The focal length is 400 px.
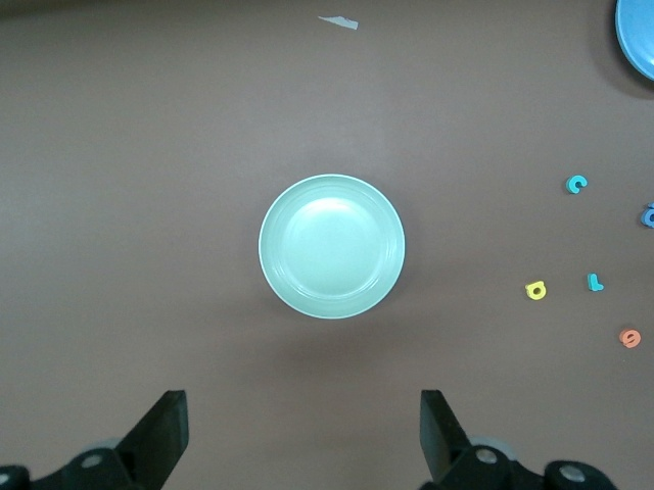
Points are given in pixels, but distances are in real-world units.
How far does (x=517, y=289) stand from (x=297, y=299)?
315 mm

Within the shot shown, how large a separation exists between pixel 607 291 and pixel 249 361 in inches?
20.79

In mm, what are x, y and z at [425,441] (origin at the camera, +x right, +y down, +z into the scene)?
(34, 69, 141)

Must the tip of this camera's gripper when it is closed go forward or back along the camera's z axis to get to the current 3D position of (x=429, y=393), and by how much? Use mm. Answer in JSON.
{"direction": "back", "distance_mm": 19}

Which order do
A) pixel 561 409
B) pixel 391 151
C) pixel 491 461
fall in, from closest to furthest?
1. pixel 491 461
2. pixel 391 151
3. pixel 561 409

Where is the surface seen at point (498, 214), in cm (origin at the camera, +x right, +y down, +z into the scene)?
(23.7, -4.9, 55.6)

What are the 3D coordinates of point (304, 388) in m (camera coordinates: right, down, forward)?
(-0.038, 0.204, 0.579)

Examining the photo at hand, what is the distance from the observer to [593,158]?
54.9cm

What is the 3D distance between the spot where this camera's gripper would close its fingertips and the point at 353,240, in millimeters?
396

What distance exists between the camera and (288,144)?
54.6 centimetres

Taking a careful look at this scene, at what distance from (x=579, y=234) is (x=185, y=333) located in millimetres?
583

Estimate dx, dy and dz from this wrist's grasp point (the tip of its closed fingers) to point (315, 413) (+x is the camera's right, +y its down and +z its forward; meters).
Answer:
(-0.012, 0.181, 0.419)

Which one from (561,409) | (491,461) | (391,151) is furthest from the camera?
(561,409)

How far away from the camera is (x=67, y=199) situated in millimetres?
552

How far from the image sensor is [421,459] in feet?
1.935

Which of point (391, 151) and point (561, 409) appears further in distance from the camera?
point (561, 409)

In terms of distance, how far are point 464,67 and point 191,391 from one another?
1.969 feet

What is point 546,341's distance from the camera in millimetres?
574

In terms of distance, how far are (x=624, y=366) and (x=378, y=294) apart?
0.386 metres

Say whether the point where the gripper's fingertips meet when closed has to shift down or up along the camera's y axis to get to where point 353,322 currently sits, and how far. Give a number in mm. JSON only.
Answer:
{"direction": "down", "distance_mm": 42}

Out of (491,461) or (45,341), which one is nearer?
(491,461)

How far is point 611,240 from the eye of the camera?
1.839 feet

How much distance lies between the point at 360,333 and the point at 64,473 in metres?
0.488

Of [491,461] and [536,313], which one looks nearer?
[491,461]

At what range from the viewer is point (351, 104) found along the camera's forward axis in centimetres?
54.0

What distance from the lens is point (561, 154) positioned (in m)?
0.548

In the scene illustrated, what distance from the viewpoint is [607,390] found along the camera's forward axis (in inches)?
22.92
